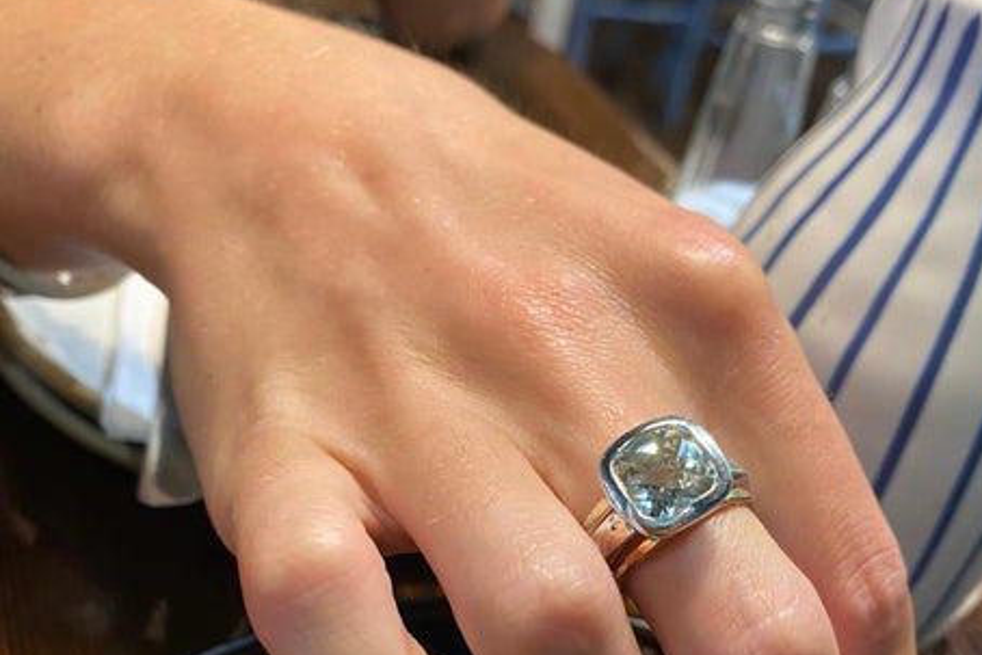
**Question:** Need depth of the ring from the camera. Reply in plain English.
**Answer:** Judging by eye, the ring is 225 mm from the camera.

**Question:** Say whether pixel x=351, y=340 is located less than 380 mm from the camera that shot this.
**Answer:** Yes.

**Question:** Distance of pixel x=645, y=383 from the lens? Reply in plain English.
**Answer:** The estimated depth of pixel x=645, y=383 from the camera is 244 mm.

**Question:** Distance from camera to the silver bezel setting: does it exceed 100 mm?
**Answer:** Yes.

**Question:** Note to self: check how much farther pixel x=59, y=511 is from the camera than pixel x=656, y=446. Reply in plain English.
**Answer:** How much farther pixel x=59, y=511 is than pixel x=656, y=446 from the camera: 102 mm.

